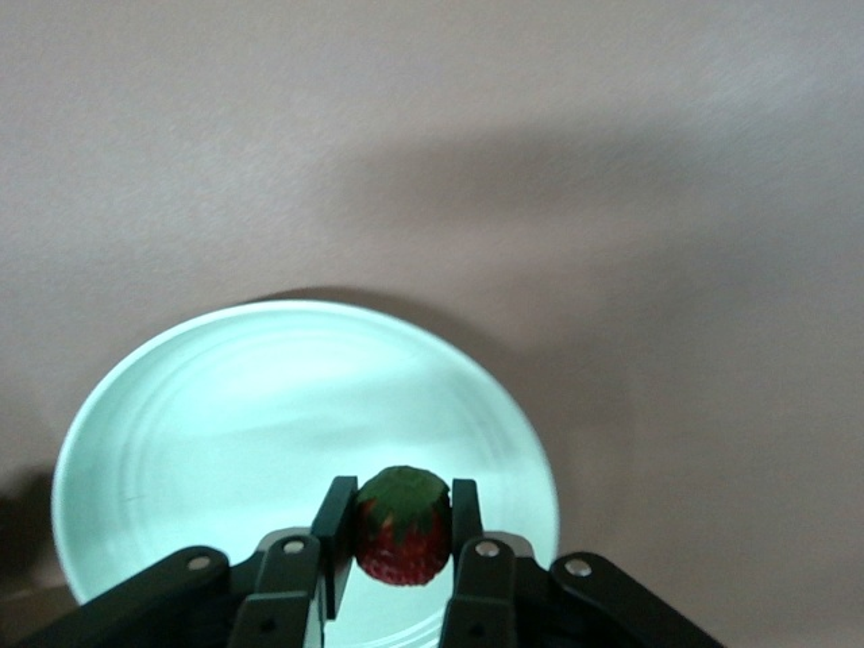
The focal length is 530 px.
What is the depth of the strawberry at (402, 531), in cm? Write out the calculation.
Physical span ≈ 3.2 cm
Opposite edges: (402, 466), (402, 585)
Apparent span = 585 − 466 = 119 px
Distance from the camera = focal length × physical span / apparent span = 530 × 3.2 / 119 = 14.3 cm
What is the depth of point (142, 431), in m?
0.210
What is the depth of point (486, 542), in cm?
11.9
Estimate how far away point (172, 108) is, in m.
0.188
